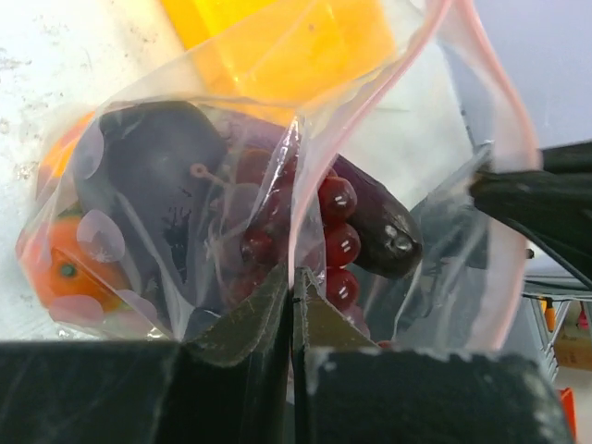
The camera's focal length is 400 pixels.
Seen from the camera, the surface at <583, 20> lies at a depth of 0.58 metres.
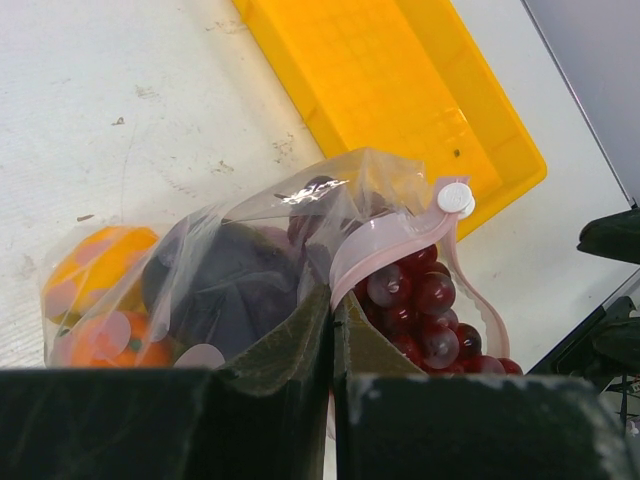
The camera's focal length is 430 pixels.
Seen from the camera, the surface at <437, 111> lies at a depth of 0.54 metres.
